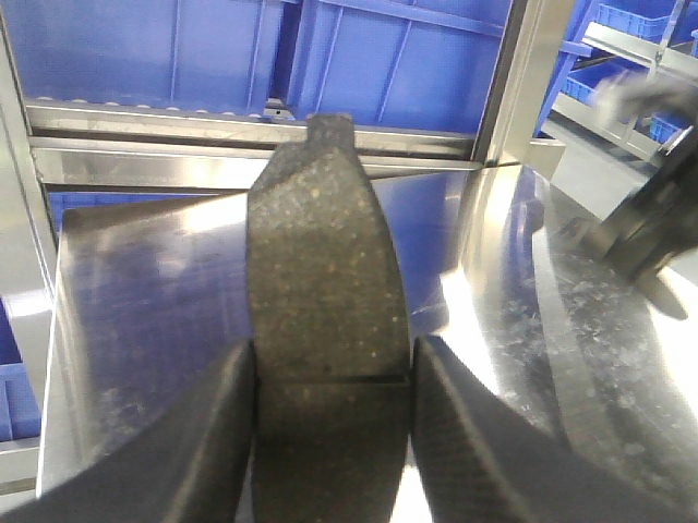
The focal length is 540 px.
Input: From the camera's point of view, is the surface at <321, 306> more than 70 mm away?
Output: Yes.
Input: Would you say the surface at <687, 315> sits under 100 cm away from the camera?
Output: Yes.
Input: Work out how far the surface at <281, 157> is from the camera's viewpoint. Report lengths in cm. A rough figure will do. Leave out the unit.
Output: 12
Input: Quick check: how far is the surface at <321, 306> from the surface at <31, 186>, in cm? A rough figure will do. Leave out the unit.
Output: 55
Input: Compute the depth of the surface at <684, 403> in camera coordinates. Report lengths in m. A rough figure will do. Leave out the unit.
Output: 0.43
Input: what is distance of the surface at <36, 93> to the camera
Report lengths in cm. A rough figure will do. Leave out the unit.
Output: 65
